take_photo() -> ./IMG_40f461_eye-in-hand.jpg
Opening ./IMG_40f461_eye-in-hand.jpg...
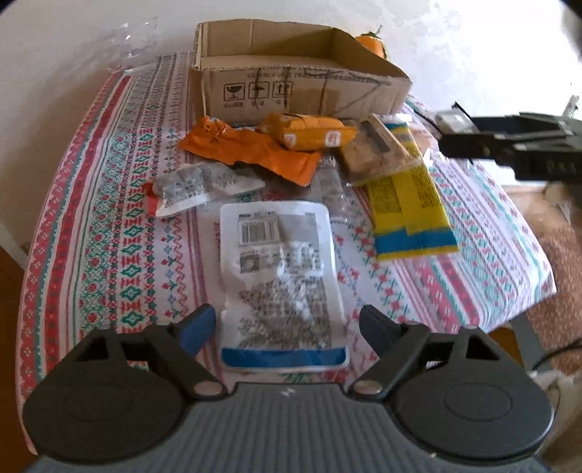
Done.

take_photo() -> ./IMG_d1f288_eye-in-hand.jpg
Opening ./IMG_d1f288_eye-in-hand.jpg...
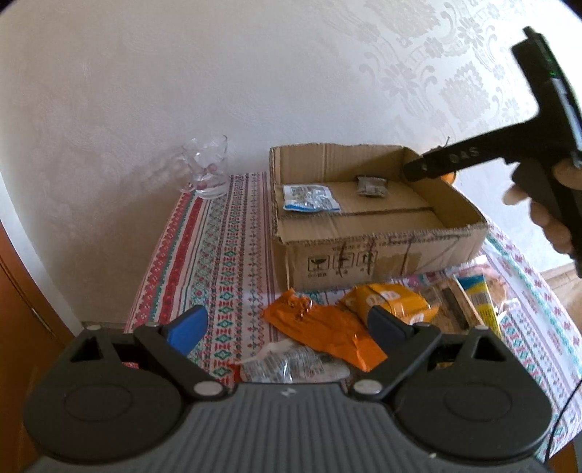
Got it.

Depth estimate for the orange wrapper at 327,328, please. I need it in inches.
approximately 8.9 inches
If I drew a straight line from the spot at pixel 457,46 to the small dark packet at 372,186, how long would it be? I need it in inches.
approximately 15.3 inches
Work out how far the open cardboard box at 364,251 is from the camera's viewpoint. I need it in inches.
approximately 9.9 inches
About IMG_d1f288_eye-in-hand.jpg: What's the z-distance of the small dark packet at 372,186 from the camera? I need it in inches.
approximately 16.0 inches
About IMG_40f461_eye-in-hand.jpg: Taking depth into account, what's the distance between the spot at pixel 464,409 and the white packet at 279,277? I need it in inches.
approximately 5.3 inches
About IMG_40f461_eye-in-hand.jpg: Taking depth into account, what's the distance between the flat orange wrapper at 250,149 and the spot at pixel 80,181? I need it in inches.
approximately 6.8 inches
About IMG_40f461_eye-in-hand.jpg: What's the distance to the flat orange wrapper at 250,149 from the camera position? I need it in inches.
approximately 8.3 inches
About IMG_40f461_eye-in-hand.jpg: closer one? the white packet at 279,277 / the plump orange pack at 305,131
the white packet
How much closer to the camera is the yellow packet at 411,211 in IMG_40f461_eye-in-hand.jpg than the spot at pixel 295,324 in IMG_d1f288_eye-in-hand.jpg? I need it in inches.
1.3 inches
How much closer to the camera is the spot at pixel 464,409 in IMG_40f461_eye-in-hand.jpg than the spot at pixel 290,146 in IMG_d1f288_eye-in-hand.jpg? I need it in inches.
15.0 inches
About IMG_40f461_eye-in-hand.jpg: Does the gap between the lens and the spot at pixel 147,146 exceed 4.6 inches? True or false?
true
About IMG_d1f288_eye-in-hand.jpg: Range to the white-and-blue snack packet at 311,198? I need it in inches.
approximately 14.7 inches
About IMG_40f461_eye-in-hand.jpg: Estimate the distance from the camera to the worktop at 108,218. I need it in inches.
approximately 7.3 inches
